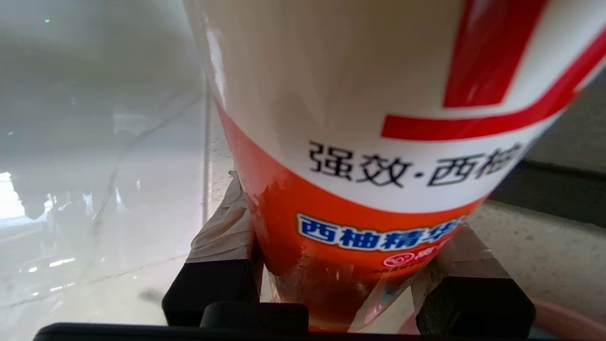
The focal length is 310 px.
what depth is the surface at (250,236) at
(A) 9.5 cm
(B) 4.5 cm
(A) 9.5 cm
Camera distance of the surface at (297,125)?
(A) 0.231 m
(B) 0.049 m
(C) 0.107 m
(B) 0.049 m
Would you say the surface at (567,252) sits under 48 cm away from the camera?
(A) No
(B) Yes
(B) Yes
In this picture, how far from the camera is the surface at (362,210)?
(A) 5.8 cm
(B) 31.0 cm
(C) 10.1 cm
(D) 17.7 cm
(A) 5.8 cm
